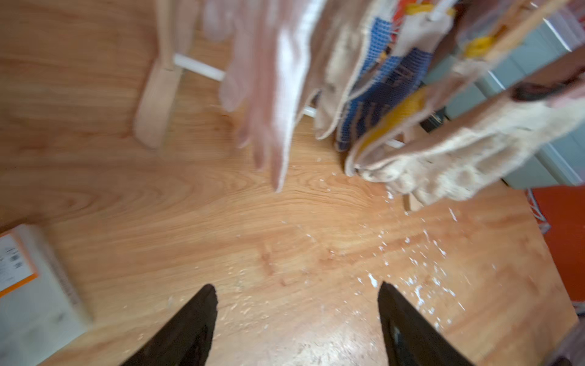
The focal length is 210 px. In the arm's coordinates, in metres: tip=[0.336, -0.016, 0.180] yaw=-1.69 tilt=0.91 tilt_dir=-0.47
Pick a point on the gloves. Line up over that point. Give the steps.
Gloves: pixel (459, 153)
Where the gripper would land: (240, 274)
Error right in the image: about 0.205 m
Error up in the image: about 0.115 m
Image right, in the arm's axes = (cos(yaw), sin(yaw)) = (cos(-1.69), sin(-1.69)) = (-0.119, -0.993)
Image up, in the arm's axes = (-sin(yaw), cos(yaw)) = (0.993, -0.119)
Move = error right * image right + error up * image up = 0.205 * (-0.119, -0.993) + 0.115 * (0.993, -0.119) = (0.090, -0.217) m
Goal = tip + move = (0.336, -0.016) + (0.090, -0.217) = (0.426, -0.233) m
Length of the move = sqrt(0.090^2 + (-0.217)^2) = 0.235 m
Lined up already (within 0.02 m)? 0.235 >= 0.02, so no
